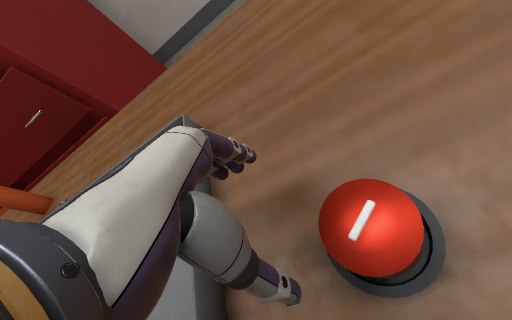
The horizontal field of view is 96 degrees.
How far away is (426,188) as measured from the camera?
0.675 ft

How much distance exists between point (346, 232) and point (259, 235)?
0.136 m

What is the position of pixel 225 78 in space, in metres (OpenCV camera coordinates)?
(-0.061, -0.163, 0.461)

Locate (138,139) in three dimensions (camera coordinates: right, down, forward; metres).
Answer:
(-0.287, -0.050, 0.563)

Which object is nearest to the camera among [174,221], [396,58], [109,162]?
[174,221]

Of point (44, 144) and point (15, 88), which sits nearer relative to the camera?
point (15, 88)

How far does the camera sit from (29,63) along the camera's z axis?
1.413 metres

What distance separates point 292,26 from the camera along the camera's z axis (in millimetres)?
410

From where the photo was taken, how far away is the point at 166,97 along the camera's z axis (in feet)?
1.882

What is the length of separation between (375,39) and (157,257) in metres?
0.350

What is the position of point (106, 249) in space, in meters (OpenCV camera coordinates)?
(-0.042, 0.025, 0.064)

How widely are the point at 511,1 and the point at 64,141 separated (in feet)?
8.233

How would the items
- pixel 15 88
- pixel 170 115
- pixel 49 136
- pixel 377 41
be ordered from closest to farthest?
pixel 377 41 < pixel 170 115 < pixel 15 88 < pixel 49 136

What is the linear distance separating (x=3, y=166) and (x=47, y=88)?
100.1 cm

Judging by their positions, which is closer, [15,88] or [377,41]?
[377,41]

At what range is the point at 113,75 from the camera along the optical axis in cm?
195.9

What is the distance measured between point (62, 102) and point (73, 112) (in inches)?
3.76

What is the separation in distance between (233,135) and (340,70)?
0.603ft

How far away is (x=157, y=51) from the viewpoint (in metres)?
3.051

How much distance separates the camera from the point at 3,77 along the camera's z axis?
1.397 m

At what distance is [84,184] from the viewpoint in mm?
633

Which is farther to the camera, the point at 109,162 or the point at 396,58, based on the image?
the point at 109,162

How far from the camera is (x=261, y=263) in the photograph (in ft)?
0.412
